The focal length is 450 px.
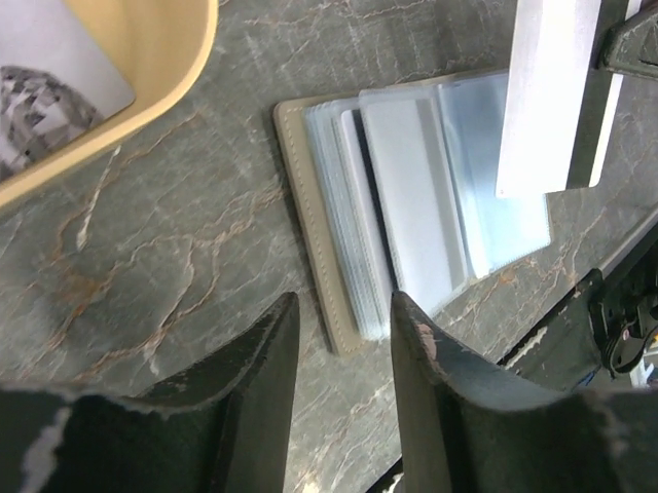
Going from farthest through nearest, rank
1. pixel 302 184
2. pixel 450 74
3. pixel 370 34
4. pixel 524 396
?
1. pixel 450 74
2. pixel 370 34
3. pixel 302 184
4. pixel 524 396

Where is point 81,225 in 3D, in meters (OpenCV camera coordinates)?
(-0.073, -0.006, 0.134)

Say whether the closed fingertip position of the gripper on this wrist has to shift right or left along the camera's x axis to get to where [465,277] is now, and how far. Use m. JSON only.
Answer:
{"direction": "right", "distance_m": 0.060}

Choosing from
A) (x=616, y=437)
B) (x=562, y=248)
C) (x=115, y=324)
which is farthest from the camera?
(x=562, y=248)

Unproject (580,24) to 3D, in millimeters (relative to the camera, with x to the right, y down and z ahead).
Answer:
(96, -85, 164)

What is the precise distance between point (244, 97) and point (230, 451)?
128mm

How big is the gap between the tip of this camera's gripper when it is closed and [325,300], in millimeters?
27

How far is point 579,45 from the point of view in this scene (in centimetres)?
16.7

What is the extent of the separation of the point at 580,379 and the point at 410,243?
20.6 cm

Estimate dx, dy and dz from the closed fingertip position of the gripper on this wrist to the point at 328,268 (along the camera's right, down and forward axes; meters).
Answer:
(-0.005, -0.010, 0.026)

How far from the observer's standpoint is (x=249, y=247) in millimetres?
163

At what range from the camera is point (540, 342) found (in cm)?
27.0

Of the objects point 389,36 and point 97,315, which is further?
point 389,36

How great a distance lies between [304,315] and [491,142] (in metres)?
0.127

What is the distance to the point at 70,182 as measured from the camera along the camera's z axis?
13.2 centimetres

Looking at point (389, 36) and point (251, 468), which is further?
point (389, 36)

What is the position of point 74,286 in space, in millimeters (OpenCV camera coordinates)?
(-75, 12, 134)

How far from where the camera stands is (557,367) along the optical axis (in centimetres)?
28.2

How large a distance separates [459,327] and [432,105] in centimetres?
11.2

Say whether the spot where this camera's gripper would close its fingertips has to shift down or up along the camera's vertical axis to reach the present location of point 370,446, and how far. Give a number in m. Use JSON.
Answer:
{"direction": "down", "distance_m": 0.070}

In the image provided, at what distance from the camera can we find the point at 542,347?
0.271 metres

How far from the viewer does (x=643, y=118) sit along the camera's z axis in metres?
0.343

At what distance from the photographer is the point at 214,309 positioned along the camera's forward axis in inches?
6.17

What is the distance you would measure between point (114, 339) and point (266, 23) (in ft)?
0.398

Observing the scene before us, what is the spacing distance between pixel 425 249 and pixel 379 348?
0.050 m

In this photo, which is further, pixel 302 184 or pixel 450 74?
pixel 450 74

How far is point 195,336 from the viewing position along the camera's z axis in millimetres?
153
